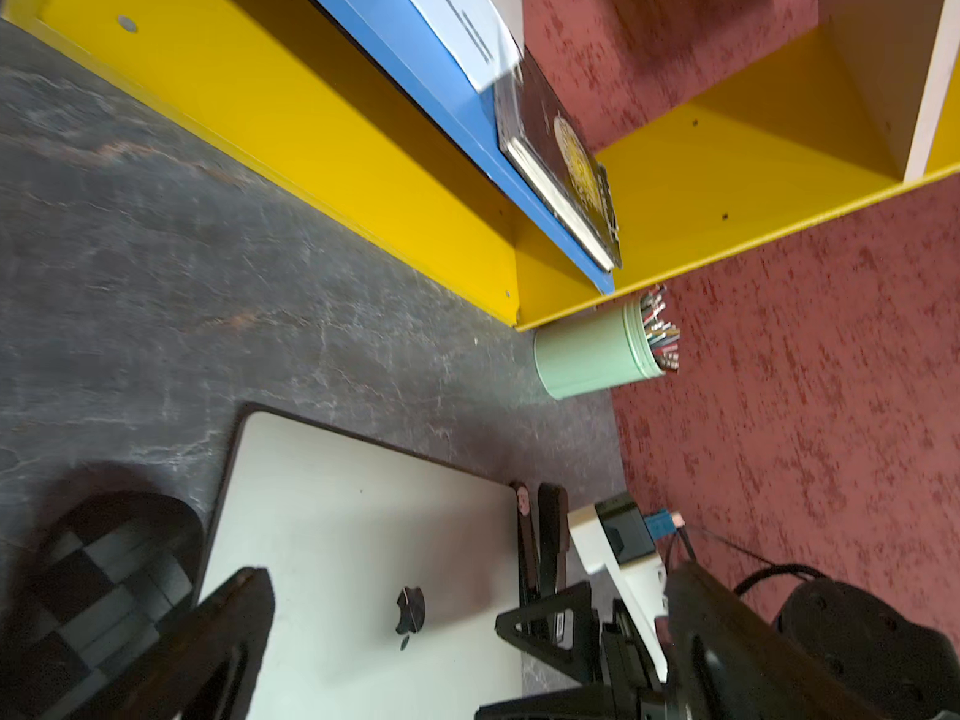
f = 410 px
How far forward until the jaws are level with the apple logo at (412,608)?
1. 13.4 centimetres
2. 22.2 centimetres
1.
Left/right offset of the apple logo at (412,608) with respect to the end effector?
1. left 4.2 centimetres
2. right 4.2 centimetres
1.
